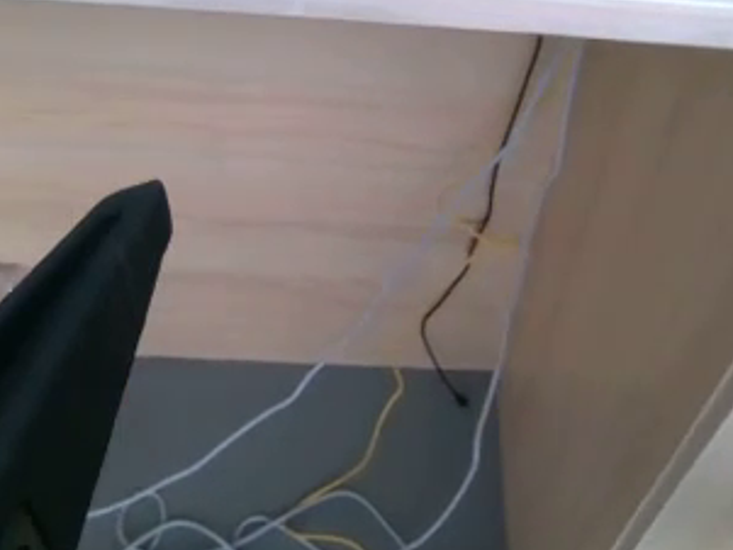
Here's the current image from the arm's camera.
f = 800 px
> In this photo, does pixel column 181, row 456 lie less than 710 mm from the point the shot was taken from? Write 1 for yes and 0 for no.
0
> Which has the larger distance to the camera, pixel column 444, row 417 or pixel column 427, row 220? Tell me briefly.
Probably pixel column 444, row 417.
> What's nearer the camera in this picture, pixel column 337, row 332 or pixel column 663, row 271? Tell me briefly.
Pretty sure it's pixel column 663, row 271.
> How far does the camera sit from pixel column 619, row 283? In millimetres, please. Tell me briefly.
Around 688 mm.
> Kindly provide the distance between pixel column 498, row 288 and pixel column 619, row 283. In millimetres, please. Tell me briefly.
Best guess: 452 mm.
